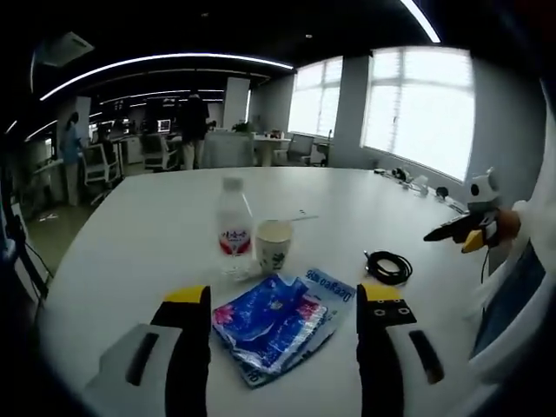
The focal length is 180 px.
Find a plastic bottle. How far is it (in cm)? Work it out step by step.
Location: (234, 219)
Endpoints: (218, 227), (252, 227)
Size in the image = 252 − 218 = 34 px
True size ≈ 4.8 cm
Depth = focal length × true size / size in the image = 180 × 4.8 / 34 = 25.4 cm
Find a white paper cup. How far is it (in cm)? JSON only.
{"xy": [274, 234], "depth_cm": 29.6}
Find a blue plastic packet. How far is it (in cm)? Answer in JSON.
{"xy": [246, 319], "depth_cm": 18.8}
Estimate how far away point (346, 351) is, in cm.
17.9
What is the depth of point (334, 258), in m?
0.37
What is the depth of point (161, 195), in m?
0.56
